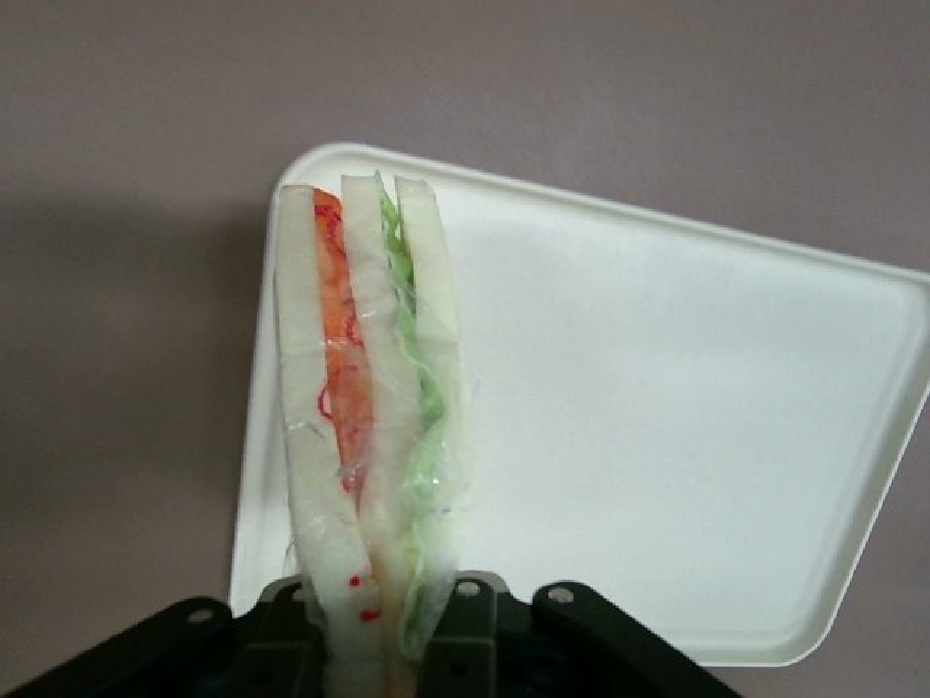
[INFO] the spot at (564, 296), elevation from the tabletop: 0.00m
